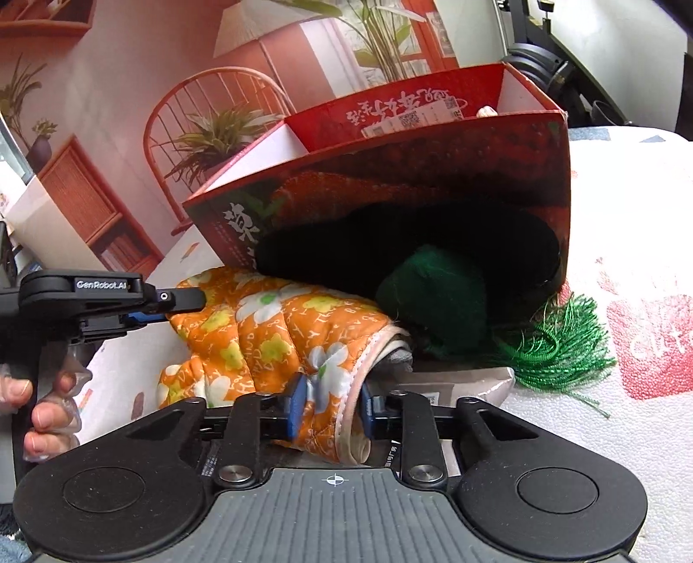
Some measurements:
the surface at 234,454 → the surface at 262,190 length ... 21.4 cm
z offset the surface at 177,360 from the surface at 262,190 ... 11.3 cm
the surface at 444,551 observed depth ... 3.7 cm
camera-to-surface at 234,454 distance ... 6.4 cm
camera-to-surface at 310,114 distance ... 39.9 cm
